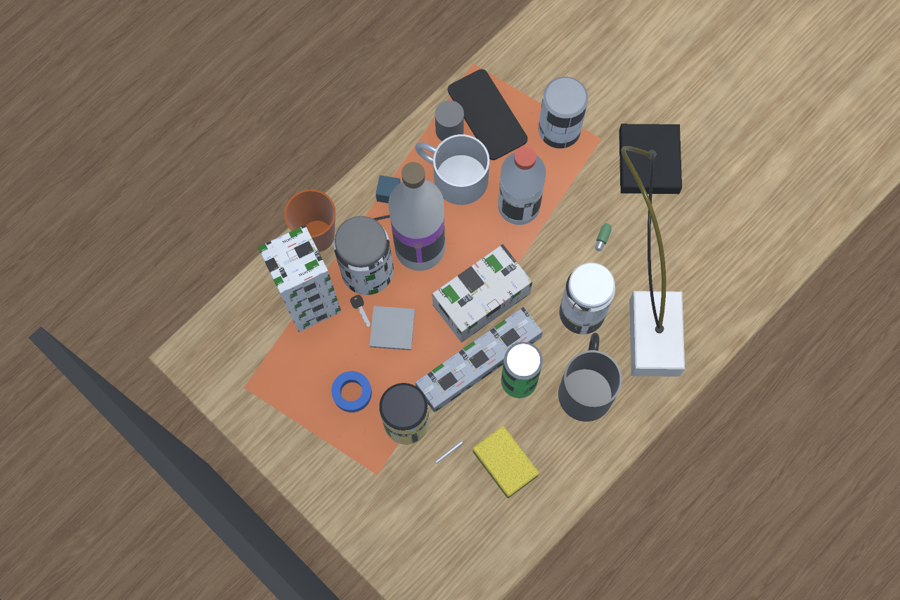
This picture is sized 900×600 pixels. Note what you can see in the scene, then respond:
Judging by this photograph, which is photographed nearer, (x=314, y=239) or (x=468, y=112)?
(x=314, y=239)

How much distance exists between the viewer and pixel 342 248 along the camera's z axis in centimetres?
179.1

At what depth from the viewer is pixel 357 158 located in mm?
2811

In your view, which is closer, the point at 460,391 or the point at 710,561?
the point at 460,391

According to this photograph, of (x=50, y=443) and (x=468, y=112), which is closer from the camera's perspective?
(x=468, y=112)

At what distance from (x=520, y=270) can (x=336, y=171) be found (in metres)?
1.03

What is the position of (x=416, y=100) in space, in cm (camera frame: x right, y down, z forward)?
(-7.4, -44.1, 284.8)

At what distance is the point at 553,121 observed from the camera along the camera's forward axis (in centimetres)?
189.5

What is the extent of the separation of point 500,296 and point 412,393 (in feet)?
0.68

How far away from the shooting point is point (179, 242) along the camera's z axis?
2761 millimetres

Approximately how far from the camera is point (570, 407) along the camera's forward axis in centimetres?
182.4

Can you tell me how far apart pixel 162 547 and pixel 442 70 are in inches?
46.66

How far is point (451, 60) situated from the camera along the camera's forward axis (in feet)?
9.43

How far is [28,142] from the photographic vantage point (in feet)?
9.27

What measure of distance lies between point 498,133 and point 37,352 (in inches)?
48.44

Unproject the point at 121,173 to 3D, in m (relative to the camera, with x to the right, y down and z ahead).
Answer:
(-0.714, -0.276, 2.805)

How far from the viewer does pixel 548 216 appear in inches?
77.01

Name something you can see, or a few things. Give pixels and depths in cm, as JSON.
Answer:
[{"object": "sponge", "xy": [505, 461], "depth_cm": 182.8}, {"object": "cup", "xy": [312, 216], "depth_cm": 193.7}]
